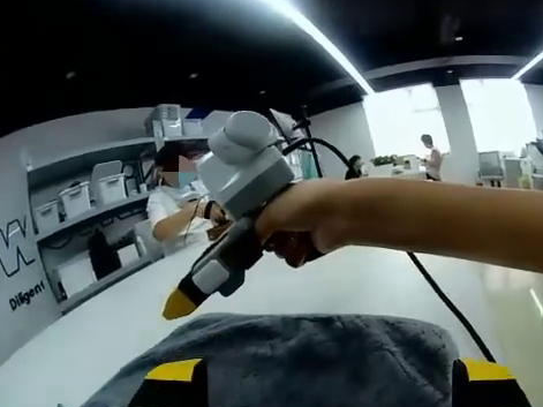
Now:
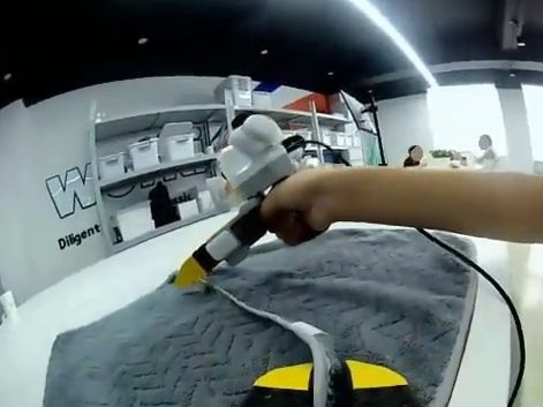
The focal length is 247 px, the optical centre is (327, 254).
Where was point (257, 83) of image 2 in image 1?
[188, 110]
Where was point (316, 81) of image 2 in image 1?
[248, 101]
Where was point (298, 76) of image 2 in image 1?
[229, 98]
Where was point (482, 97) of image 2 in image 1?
[420, 97]
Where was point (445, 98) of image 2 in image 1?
[382, 104]
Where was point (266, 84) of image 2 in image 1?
[198, 111]
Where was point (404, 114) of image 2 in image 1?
[340, 126]
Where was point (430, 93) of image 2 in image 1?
[366, 101]
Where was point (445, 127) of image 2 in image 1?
[385, 133]
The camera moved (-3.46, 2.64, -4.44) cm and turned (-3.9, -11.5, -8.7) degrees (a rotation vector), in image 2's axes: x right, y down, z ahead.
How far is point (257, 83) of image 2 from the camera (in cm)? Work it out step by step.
Match in image 1: (188, 110)
Lens distortion: too large to triangulate
Depth by eye ≈ 306.4 cm
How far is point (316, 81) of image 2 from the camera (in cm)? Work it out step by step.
Match in image 1: (248, 101)
Lens distortion: too large to triangulate
Depth by eye ≈ 357.5 cm
